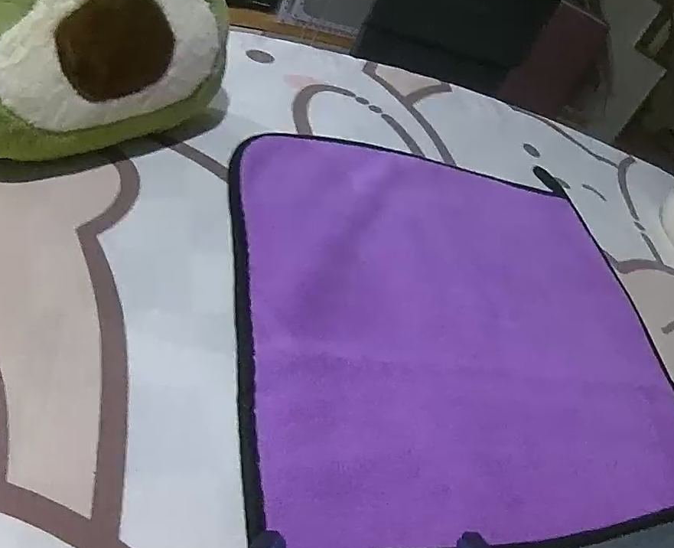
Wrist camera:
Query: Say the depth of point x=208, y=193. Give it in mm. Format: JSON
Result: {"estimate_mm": 321}
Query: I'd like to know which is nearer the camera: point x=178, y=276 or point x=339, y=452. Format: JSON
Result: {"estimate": "point x=339, y=452"}
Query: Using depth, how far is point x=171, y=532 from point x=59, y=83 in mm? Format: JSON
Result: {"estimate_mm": 221}
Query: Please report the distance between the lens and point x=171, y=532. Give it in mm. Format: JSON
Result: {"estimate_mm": 183}
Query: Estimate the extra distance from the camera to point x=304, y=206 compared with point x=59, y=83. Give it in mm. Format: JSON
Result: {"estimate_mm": 73}
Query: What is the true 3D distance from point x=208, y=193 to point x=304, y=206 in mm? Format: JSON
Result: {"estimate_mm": 55}
